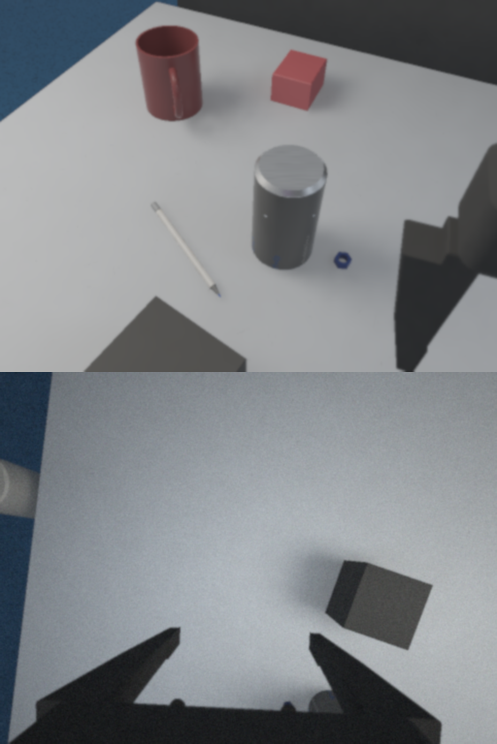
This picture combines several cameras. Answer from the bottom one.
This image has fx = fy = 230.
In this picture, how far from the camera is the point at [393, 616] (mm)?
296 millimetres.

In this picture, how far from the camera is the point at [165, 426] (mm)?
368 millimetres.

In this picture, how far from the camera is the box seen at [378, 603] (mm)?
296 millimetres.

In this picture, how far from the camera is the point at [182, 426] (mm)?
368 millimetres.

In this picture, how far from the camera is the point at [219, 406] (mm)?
365 millimetres.

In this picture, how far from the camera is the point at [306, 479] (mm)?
367 millimetres.

